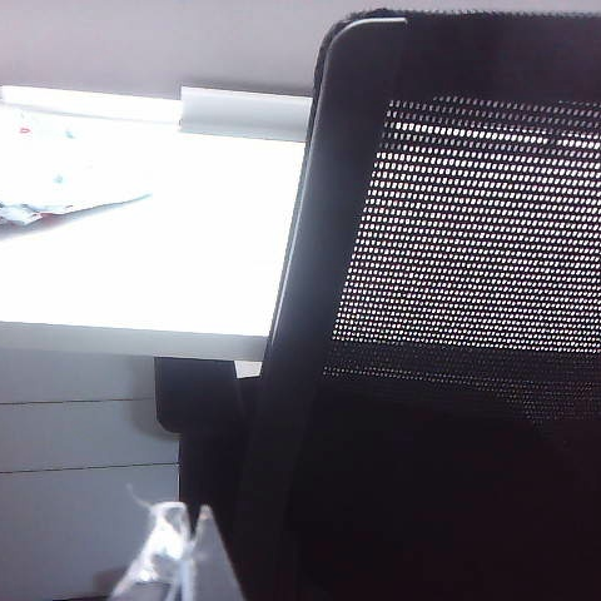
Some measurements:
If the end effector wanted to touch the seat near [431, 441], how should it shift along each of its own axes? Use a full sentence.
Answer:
In the end effector's own frame, reaching the seat near [431, 441] takes a move of 0.149 meters right, 0.222 meters down and 0.263 meters forward.
